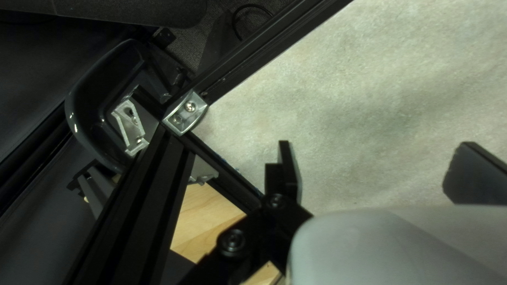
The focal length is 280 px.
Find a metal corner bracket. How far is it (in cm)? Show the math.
Pixel: (184, 112)
Opposite edges: (170, 129), (200, 97)
Apparent size = sqrt((200 - 170)^2 + (129 - 97)^2) = 44 px
True size: about 3.5 cm
Distance from the camera = focal length * true size / apparent size = 280 * 3.5 / 44 = 22.3 cm
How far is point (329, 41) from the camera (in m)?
0.20
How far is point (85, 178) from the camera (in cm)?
25.2
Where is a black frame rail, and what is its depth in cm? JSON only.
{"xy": [248, 50], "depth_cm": 20.6}
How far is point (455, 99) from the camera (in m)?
0.23
